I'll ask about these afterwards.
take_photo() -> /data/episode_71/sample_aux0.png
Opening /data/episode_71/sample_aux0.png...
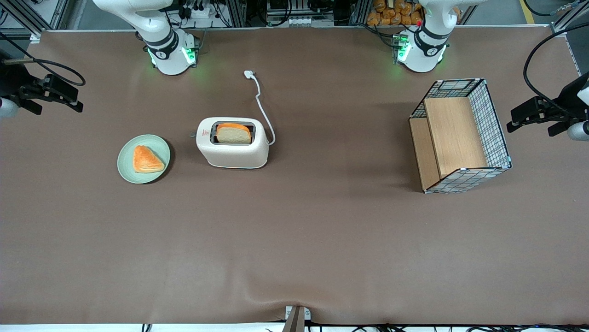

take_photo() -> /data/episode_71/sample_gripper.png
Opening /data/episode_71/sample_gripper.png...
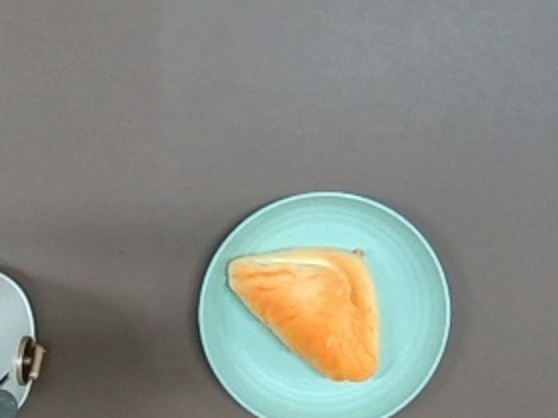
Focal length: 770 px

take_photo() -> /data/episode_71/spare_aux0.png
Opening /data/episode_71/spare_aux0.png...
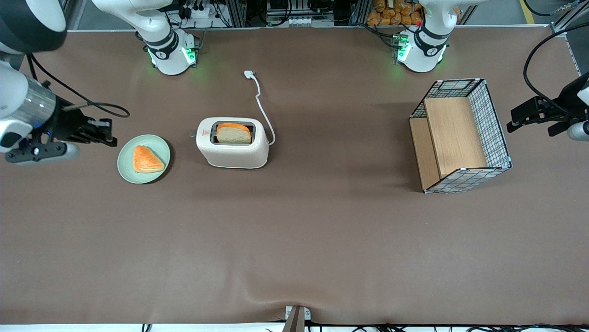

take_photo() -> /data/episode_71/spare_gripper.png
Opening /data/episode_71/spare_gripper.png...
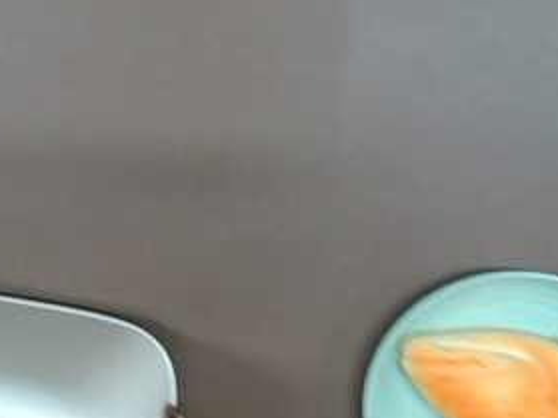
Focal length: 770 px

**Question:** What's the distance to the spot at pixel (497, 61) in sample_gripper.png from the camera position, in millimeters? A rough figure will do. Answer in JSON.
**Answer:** {"value_mm": 615}

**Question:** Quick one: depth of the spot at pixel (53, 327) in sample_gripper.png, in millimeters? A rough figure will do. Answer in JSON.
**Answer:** {"value_mm": 629}

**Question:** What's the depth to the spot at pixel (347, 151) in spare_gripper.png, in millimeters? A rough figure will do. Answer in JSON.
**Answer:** {"value_mm": 531}

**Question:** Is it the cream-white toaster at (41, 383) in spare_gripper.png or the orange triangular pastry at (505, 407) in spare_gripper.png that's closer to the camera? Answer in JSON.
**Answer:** {"value": "cream-white toaster"}

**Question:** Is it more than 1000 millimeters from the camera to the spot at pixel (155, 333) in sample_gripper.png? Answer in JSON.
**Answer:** {"value": false}

